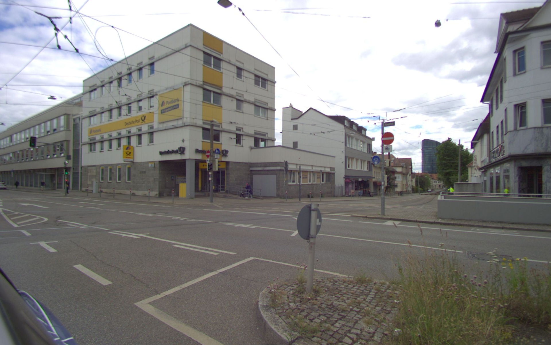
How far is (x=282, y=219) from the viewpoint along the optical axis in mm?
11856

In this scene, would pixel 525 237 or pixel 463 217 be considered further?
pixel 463 217

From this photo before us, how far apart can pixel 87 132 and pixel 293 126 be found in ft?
105

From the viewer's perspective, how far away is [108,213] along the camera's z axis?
554 inches

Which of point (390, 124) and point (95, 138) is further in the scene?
point (95, 138)

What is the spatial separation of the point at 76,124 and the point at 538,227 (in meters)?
52.4

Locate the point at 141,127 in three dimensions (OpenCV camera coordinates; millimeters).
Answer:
(-13541, -4431, 29989)

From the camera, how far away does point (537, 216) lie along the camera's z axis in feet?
34.0

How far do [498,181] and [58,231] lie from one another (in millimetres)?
28260

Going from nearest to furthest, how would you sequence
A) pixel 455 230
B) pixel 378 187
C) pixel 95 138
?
pixel 455 230
pixel 95 138
pixel 378 187

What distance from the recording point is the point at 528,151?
15113mm

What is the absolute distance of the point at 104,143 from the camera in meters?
35.4

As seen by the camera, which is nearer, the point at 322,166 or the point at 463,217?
the point at 463,217

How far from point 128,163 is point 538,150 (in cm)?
3388

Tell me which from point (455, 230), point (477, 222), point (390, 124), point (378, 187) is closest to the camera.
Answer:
point (455, 230)

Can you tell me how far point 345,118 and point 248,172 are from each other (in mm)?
25419

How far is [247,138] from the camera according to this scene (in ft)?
101

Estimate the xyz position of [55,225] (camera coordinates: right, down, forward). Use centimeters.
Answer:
(-752, 182, 998)

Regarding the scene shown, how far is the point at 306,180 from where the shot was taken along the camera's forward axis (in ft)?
112

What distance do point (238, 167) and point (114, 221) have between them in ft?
62.6

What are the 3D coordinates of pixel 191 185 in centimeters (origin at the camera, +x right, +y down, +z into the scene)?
(-698, 114, 2504)

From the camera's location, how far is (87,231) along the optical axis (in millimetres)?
8598

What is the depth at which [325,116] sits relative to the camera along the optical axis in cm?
4891
